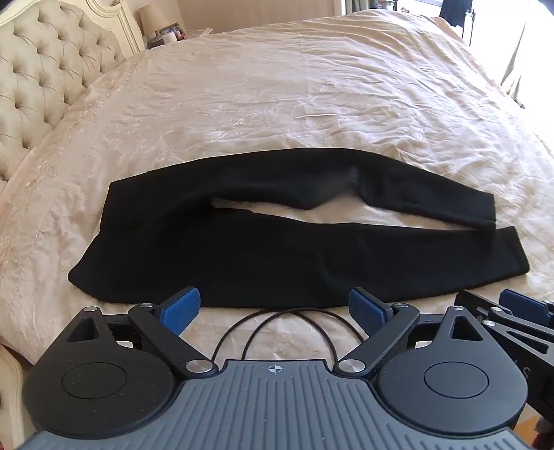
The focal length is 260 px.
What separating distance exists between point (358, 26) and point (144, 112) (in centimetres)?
106.8

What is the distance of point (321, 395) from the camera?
0.169 ft

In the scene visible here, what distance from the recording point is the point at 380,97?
594mm

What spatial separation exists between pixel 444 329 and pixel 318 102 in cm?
65.4

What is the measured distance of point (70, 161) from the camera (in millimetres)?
581

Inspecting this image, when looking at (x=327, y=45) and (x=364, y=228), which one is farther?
(x=327, y=45)

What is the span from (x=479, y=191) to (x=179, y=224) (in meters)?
0.579

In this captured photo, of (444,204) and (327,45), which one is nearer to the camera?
(444,204)

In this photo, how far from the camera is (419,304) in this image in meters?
0.319

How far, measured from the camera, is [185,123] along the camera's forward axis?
64.5cm

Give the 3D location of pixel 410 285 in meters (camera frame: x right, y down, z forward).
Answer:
(0.195, 0.079, 0.333)

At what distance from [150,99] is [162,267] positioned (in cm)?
73.0

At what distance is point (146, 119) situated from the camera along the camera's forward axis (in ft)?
2.344

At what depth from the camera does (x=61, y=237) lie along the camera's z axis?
484mm

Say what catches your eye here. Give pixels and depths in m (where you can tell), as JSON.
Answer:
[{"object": "nightstand", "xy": [155, 42], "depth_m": 1.439}, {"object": "cream bedspread", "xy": [277, 103], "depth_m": 0.632}, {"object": "tufted headboard", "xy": [41, 80]}, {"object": "thin black cable", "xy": [287, 311]}]

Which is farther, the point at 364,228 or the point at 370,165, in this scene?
the point at 370,165

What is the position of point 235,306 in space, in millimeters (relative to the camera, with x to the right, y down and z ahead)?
(-56, 104, 348)

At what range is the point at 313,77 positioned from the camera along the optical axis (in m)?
0.706
